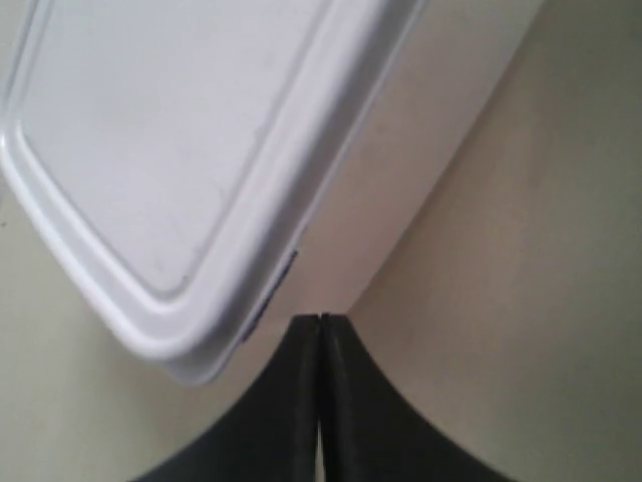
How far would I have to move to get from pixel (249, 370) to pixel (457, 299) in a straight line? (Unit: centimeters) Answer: Somewhere around 8.0 cm.
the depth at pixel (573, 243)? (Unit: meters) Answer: Somewhere near 0.118 m.
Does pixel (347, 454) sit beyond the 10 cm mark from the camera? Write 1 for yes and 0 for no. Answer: 0
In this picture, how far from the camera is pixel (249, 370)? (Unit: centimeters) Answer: Roughly 17.2 cm from the viewpoint.
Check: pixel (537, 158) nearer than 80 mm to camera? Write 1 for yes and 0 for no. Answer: 0
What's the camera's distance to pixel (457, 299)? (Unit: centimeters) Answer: 13.2 cm from the camera.
